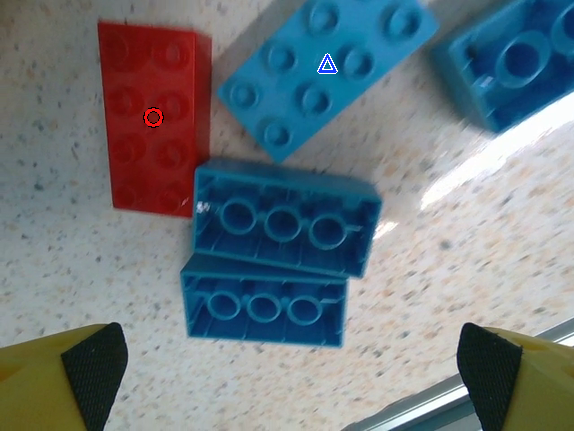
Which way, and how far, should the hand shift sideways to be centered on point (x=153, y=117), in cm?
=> Close to 4.7 cm to the left.
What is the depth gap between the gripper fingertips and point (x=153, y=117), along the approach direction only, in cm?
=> About 5.0 cm, forward only.
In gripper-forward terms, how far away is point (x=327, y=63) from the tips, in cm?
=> Around 4.8 cm to go.
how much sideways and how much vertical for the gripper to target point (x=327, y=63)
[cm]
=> That's 1.0 cm to the right and 6.6 cm up.
